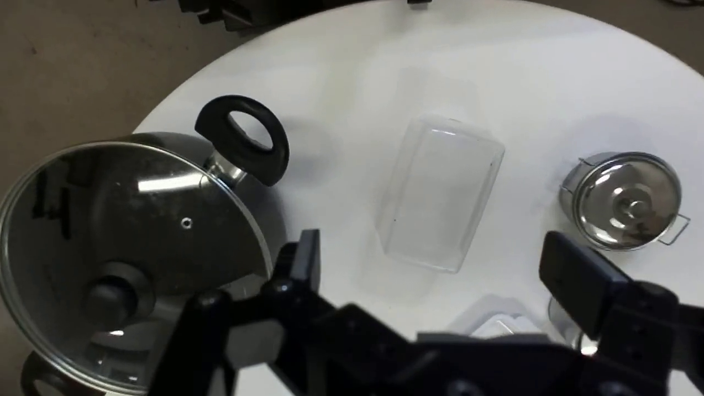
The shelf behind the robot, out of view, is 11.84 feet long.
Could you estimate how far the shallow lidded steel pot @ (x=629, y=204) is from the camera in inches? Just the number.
15

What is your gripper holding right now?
Your gripper does not appear to be holding anything.

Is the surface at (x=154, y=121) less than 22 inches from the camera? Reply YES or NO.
YES.

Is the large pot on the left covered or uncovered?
The large pot is covered with a glass lid.

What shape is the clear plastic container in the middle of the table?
Rectangular with rounded corners

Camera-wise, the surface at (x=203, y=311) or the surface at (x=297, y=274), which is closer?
surface at (x=203, y=311)

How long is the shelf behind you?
The shelf behind you is 11.84 feet long.

